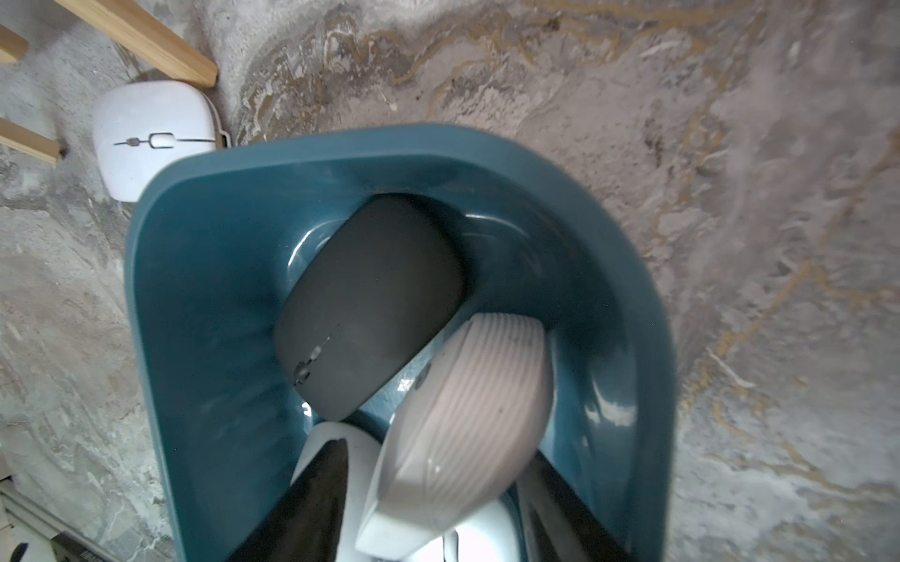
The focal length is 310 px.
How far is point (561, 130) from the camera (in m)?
0.111
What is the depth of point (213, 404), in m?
0.142
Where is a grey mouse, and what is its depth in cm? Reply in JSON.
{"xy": [376, 295], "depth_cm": 12.8}
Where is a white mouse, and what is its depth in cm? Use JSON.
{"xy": [157, 123], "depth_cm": 15.9}
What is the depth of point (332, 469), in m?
0.081
